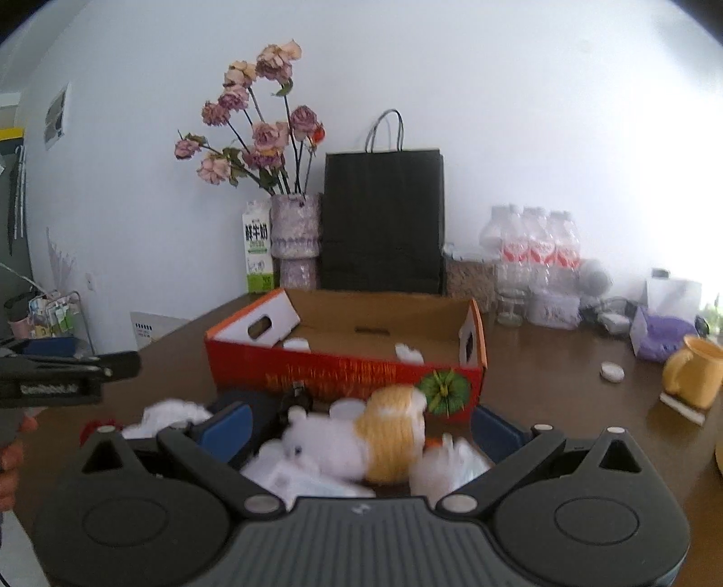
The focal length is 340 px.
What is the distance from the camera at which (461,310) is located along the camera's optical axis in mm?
517

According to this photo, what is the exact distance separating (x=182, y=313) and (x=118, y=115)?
90.9 cm

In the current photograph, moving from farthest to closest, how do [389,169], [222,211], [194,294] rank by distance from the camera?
[194,294] > [222,211] > [389,169]

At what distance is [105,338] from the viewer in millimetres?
1355

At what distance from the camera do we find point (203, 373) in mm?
443

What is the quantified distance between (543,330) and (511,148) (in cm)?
39.8

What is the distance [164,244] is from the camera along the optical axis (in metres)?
1.008

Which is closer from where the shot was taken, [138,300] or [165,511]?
[165,511]

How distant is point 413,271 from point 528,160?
0.367 m

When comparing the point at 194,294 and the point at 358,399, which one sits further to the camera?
the point at 194,294

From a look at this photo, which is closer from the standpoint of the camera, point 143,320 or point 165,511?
point 165,511

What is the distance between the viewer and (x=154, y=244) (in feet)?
3.364

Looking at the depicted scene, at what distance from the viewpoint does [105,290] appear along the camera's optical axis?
1.232 m

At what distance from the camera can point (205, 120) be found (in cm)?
58.9

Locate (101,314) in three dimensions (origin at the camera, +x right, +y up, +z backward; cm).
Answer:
(-129.5, 5.8, -130.2)

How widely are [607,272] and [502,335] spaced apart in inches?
12.41

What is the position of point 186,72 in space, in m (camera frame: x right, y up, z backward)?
(-0.579, 0.834, -0.755)

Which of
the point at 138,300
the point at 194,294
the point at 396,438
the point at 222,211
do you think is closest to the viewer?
the point at 396,438

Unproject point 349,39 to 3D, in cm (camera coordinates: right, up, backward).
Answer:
(-3.2, 70.8, -60.5)

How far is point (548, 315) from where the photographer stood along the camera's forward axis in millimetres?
583

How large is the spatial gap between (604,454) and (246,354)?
0.362 m

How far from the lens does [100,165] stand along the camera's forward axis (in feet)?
3.305

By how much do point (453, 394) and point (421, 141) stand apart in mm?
592
